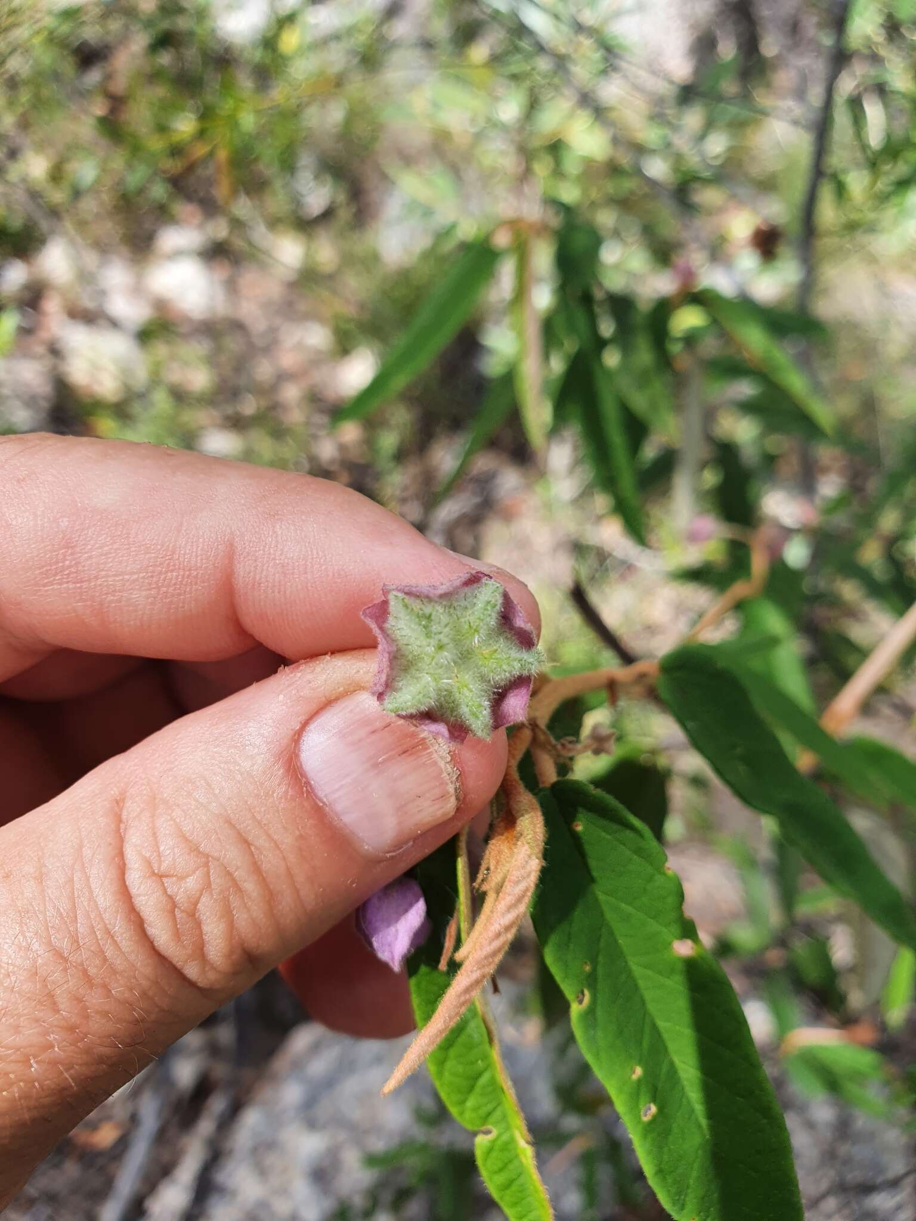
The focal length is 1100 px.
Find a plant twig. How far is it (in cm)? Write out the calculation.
Position in the image: (738, 586)
Endpoints: (688, 642), (768, 546)
Apparent size = √((768 − 688)² + (642 − 546)²) = 125 px
Real size ≈ 1.9 cm
Distance = focal length × real size ÷ apparent size = 1100 × 1.9 ÷ 125 = 16.7 cm
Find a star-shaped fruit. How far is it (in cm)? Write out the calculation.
Position in the image: (453, 654)
Endpoints: (370, 606), (526, 699)
Apparent size = √((526 − 370)² + (699 − 606)²) = 182 px
Real size ≈ 1.5 cm
Distance = focal length × real size ÷ apparent size = 1100 × 1.5 ÷ 182 = 9.1 cm
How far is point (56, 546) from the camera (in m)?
0.120
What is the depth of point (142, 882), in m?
0.102
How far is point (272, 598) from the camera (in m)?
0.121
